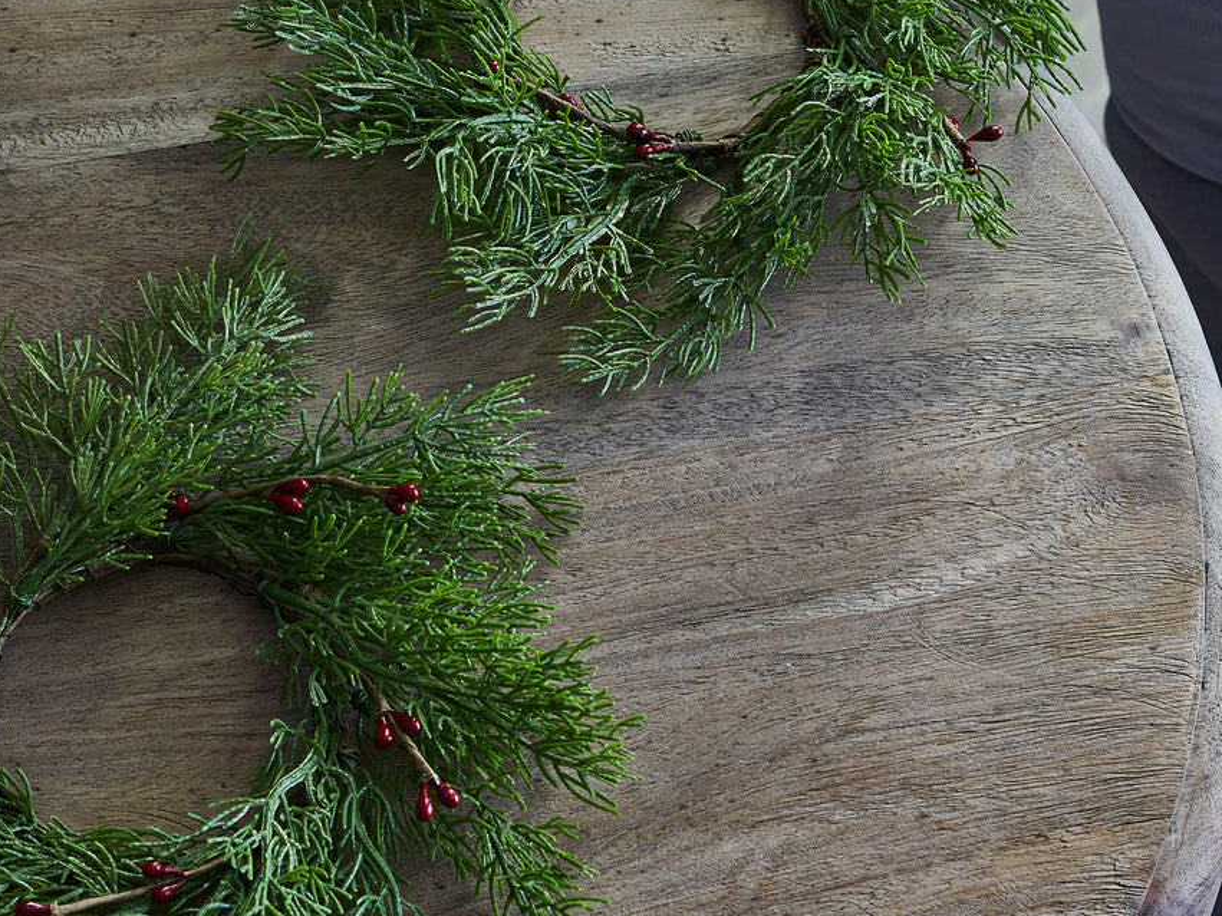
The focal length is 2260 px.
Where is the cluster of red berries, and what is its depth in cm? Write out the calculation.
Position in the image: (297, 494)
Endpoints: (165, 503), (418, 494)
Size in pixels = √((418 - 165)² + (503 - 494)²) = 253 px
True size ≈ 6.8 cm
Distance from the camera = focal length · true size / size in pixels = 2260 · 6.8 / 253 = 60.7 cm
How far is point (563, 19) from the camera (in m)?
0.746
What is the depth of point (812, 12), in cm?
74.2
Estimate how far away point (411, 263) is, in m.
0.688
